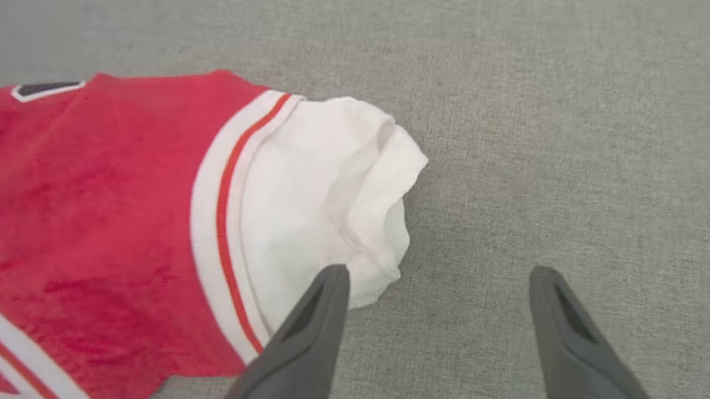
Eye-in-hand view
For this image, determine the depth of pixel column 284, row 143. Use millimeters. Format: JSON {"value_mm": 183}
I'd like the distance from the camera to pixel column 242, row 317. Use millimeters. Format: JSON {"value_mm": 177}
Where along the depth axis is pixel column 1, row 292, counting from the camera in millimeters? Format: JSON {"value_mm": 181}
Depth order question: does pixel column 586, row 355 come after pixel column 655, row 148 going away from the camera? Format: JSON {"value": false}
Tell me if pixel column 151, row 170 is nearer to the camera than 87 millimetres. Format: JSON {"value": false}
Estimate the camera's range to pixel column 293, row 333. Use millimeters. Format: JSON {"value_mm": 92}
